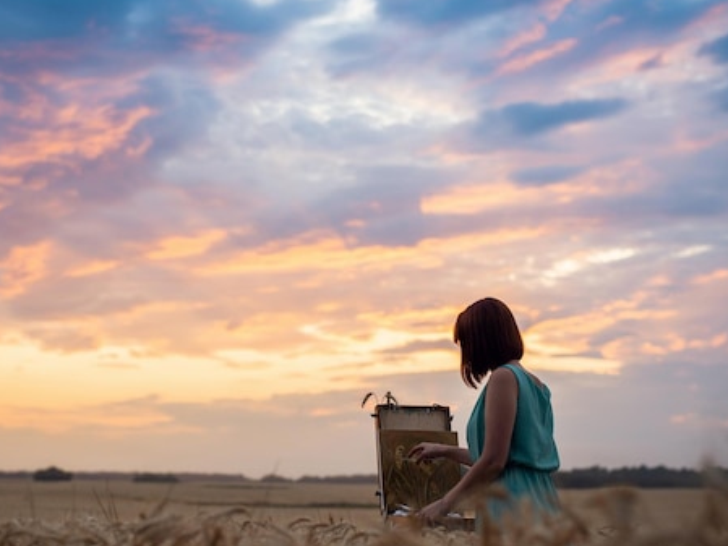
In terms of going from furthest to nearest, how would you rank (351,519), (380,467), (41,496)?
(41,496), (380,467), (351,519)

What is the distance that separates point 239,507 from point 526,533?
115cm

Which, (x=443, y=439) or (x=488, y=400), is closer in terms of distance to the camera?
(x=488, y=400)

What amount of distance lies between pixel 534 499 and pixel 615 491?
2702mm

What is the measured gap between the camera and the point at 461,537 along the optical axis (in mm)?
4592

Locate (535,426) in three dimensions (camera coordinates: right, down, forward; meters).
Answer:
(1.03, 0.92, 5.53)

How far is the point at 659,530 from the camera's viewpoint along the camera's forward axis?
1926mm

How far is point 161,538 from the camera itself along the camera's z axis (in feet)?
9.60

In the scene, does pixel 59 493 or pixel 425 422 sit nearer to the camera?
pixel 425 422

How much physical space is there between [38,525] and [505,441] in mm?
2612

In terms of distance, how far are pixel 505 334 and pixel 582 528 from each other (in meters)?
3.34

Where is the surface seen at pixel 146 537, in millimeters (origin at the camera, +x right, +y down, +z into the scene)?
(-700, 853, 2912)

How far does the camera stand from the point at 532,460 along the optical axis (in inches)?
216

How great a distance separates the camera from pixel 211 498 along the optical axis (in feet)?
105

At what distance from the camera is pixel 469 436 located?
19.3 feet

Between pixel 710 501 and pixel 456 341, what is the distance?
3.75m

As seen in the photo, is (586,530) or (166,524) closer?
(586,530)

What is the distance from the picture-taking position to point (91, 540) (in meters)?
3.29

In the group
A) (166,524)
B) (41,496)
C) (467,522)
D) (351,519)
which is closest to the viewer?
(166,524)

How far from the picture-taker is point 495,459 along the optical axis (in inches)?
204

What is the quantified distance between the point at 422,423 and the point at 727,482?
20.2ft

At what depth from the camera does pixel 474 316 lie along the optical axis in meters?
5.67

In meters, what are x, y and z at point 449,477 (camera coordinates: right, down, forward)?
(0.75, 1.78, 7.99)
